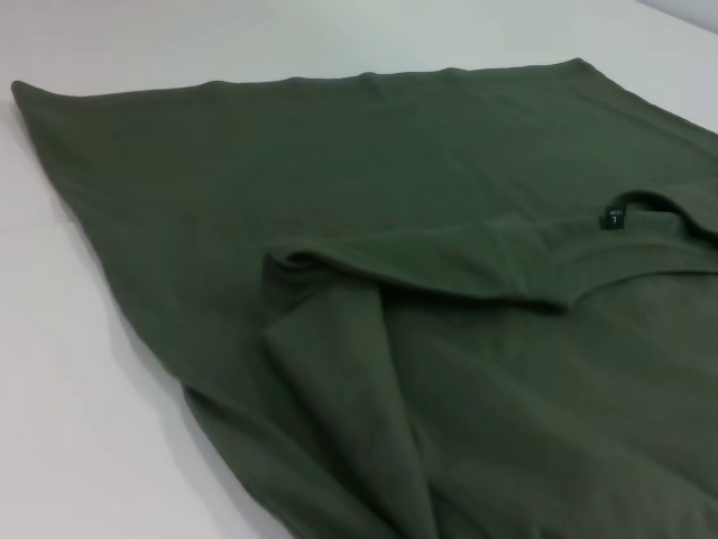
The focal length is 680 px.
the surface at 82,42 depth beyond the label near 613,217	117 mm
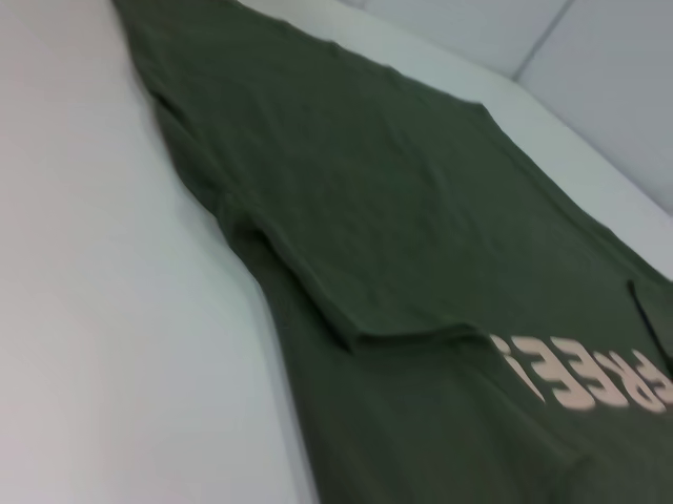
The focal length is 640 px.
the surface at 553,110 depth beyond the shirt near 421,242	749 mm
